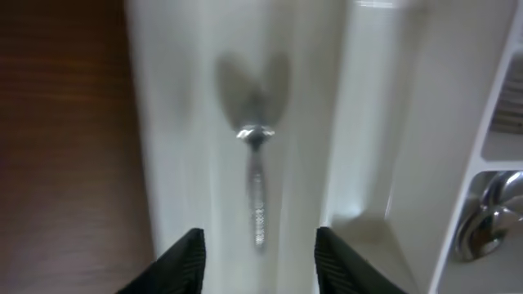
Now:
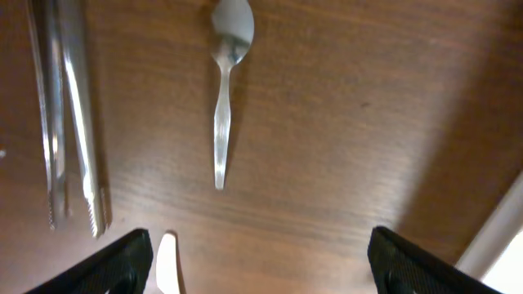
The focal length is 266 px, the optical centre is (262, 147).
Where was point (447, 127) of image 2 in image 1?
[124, 169]
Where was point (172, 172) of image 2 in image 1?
out of view
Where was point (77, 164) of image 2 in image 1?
out of view
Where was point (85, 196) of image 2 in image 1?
out of view
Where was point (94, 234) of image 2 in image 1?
out of view
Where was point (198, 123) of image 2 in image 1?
out of view
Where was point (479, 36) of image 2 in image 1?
[99, 85]
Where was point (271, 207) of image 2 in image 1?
out of view
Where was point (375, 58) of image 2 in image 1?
[14, 121]
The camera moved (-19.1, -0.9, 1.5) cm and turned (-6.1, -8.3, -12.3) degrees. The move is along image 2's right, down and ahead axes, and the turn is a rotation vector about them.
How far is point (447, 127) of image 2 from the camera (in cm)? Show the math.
Same point in image 1: (124, 169)
Lens distortion: small
With the camera's turn undone = (124, 169) rotated by (6.1, 8.3, 12.3) degrees = (171, 116)
Shift in x = 171 − 447 = -276 px
Pixels from centre = 171 − 262 = -91 px
Depth = (focal length × move right − pixels from centre × move ahead) ÷ shift = (266 × (-19.1) − (-91) × 1.5) ÷ (-276) = (-5080.6 − (-136.5)) ÷ (-276) = -4944.1 ÷ (-276) = 17.9 cm
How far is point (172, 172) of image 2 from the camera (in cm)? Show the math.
Same point in image 1: out of view, so can't triangulate
Depth ≈ 21.6 cm
